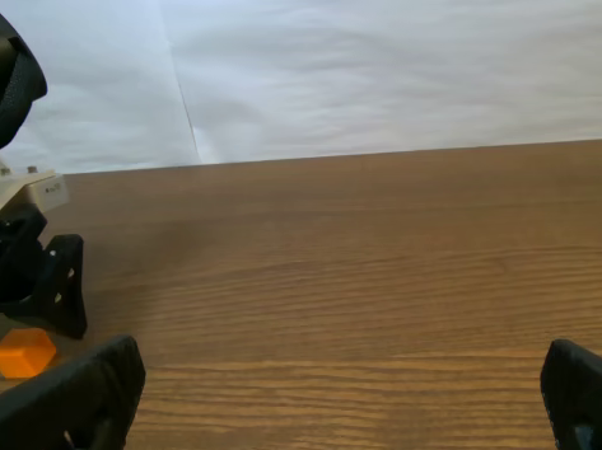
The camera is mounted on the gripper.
### Looking at the image, is the orange cube situated on the gripper's left or right?
left

### Estimate the camera's range to the orange cube.
about 30.8 cm

